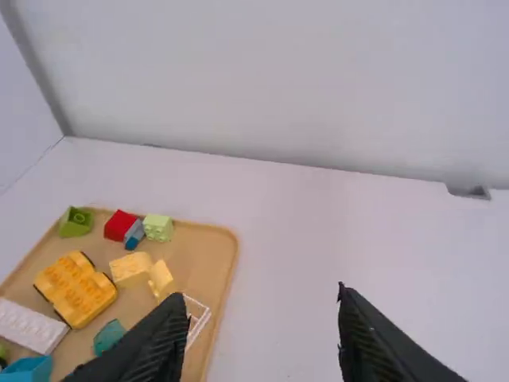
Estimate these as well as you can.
A horizontal scan of the image sees the red block located at (x=121, y=222) before the long white studded block located at (x=24, y=326). At which edge, left or right, does the scan finish?
A. left
B. right
A. left
If I exchange the positions of the light yellow block located at (x=130, y=270) and the long white studded block located at (x=24, y=326), which way does the light yellow block located at (x=130, y=270) travel in this photo, right or left?
A. left
B. right
A. left
If this photo were mirrored left to right, would the red block located at (x=121, y=222) end up on the left half?
A. no
B. yes
A. no
The light yellow block located at (x=130, y=270) would linger in the frame longest under a pan in which direction, right or left?
A. left
B. right
A. left
